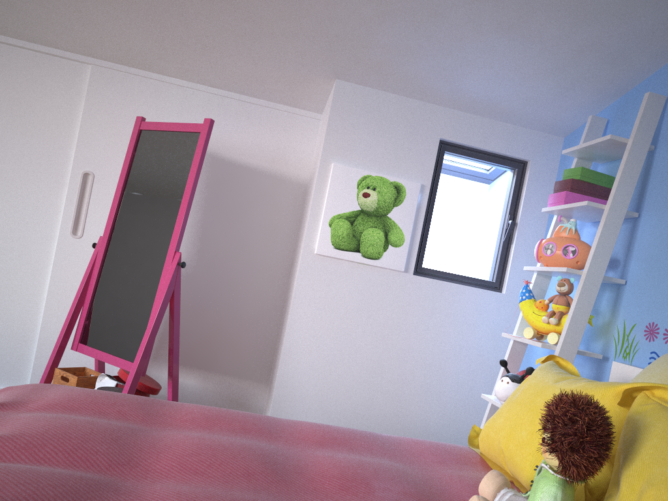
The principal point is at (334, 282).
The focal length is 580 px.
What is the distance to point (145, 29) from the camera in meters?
2.60

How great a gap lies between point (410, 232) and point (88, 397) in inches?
68.2

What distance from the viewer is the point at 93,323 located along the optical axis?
2.64m

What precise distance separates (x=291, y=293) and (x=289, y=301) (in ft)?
0.12

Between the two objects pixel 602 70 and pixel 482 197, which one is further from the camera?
pixel 482 197

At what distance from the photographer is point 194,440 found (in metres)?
1.35

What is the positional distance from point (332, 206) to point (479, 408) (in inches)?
49.8

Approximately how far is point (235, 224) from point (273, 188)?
0.91 feet

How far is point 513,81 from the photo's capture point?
256cm

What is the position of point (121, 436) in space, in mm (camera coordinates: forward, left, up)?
(1288, 474, -344)

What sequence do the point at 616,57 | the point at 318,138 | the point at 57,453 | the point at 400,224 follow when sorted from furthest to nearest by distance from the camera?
the point at 318,138 > the point at 400,224 > the point at 616,57 > the point at 57,453

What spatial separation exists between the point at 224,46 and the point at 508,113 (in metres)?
1.39

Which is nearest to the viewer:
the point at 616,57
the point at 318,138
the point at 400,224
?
the point at 616,57

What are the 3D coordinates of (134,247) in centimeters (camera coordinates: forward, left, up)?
(260, 90, 16)

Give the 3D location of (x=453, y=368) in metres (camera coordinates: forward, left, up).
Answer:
(2.91, -0.60, -0.43)

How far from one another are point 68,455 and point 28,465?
77 millimetres

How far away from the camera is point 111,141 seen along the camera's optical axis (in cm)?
295

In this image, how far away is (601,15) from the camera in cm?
210

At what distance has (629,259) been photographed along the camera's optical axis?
7.51 feet

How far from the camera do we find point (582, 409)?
3.75 feet

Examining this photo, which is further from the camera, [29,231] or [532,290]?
[29,231]

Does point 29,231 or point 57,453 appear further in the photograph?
point 29,231

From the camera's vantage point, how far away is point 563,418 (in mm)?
1129
